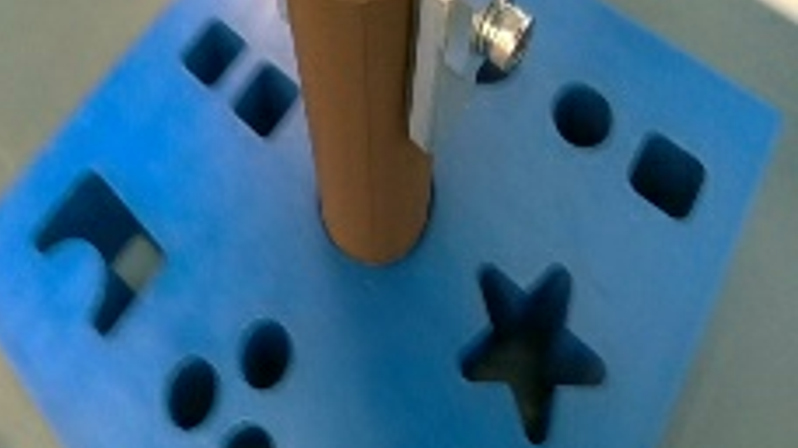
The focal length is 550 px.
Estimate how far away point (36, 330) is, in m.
0.197
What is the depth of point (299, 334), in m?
0.187
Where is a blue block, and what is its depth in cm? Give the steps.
Pixel: (166, 281)
Endpoints: (40, 157), (668, 415)
Apparent size = √((668 - 40)² + (415 - 157)²) = 679 px
Real size ≈ 24.1 cm
Distance = focal length · real size / apparent size = 550 · 24.1 / 679 = 19.5 cm
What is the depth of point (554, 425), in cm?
16.8
